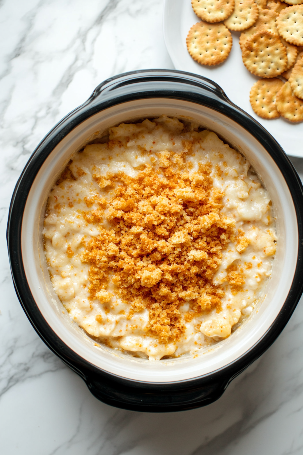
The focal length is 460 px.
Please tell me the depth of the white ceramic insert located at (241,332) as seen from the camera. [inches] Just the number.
15.9
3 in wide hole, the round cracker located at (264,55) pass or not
yes
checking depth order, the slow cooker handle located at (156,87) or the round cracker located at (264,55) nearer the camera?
slow cooker handle
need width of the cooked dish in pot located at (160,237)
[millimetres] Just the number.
213
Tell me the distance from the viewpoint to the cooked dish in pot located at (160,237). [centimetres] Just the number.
41.4
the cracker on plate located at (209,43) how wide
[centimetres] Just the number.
4.6
